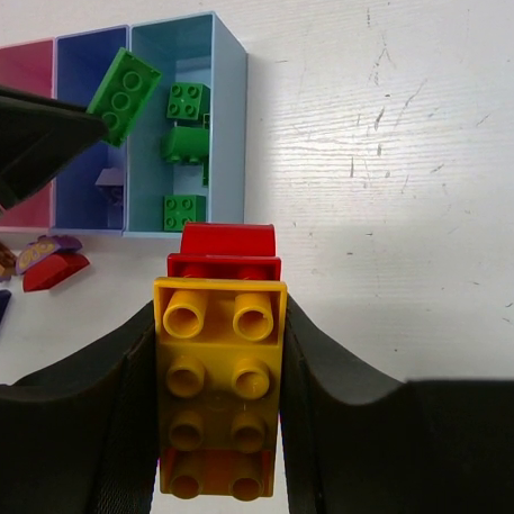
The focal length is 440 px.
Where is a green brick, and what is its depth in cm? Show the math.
Location: (127, 86)
Edge pixels: (105, 124), (141, 61)
Span in the image = √((141 - 105)² + (124 - 61)²) = 73 px
Physical span ≈ 5.0 cm
Depth = focal length × physical span / span in the image = 440 × 5.0 / 73 = 30.1 cm
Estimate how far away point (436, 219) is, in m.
0.335
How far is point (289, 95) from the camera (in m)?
0.374
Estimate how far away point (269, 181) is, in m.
0.381
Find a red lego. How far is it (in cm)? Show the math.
Location: (203, 239)
Edge pixels: (183, 238), (275, 241)
Span in the image = √((275 - 183)² + (241 - 238)²) = 92 px
Physical span ≈ 3.0 cm
Depth = focal length × physical span / span in the image = 440 × 3.0 / 92 = 14.3 cm
